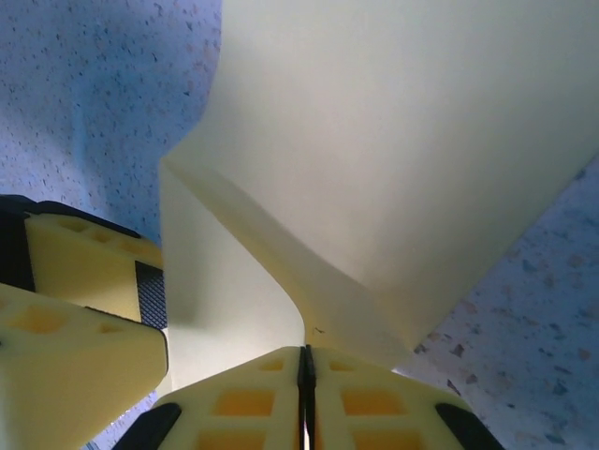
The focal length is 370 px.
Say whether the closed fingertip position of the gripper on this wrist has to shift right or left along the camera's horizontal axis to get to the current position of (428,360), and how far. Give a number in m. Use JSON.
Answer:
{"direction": "right", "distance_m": 0.030}

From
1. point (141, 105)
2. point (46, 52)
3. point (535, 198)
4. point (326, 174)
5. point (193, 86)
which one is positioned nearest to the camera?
point (535, 198)

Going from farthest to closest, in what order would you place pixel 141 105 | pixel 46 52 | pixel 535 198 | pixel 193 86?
pixel 46 52, pixel 141 105, pixel 193 86, pixel 535 198

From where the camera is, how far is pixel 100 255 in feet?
0.41

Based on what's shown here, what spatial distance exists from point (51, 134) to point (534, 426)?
0.808ft

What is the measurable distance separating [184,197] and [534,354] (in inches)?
4.29

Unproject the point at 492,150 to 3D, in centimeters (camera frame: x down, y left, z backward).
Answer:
(-1.5, -3.8, -7.1)

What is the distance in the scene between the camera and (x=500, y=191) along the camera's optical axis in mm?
72

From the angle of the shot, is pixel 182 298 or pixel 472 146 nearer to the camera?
pixel 472 146

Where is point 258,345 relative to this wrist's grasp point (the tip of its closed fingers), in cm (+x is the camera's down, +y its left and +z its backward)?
(0.2, 1.5, -2.1)

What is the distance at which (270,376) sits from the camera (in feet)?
0.24

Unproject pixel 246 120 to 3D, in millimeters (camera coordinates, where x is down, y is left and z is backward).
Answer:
(-33, 16, -110)

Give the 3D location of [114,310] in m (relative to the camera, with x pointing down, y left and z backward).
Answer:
(0.030, 0.067, -0.132)

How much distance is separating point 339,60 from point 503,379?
0.08m

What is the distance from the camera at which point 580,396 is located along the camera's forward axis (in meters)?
0.07

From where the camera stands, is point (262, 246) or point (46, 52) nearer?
point (262, 246)

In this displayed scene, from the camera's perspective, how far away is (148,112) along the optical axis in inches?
5.55

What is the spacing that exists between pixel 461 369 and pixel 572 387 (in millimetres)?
21

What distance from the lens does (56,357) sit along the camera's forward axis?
0.246 feet

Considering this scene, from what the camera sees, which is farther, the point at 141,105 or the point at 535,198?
the point at 141,105

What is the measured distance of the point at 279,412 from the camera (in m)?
0.06

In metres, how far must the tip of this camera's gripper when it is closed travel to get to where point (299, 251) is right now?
0.03

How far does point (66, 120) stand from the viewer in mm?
187

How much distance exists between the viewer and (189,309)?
126mm

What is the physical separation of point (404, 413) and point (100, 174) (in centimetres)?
17.3

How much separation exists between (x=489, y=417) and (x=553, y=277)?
0.121 feet

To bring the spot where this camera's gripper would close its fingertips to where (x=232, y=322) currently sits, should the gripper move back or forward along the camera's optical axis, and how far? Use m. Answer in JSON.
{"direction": "forward", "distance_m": 0.025}
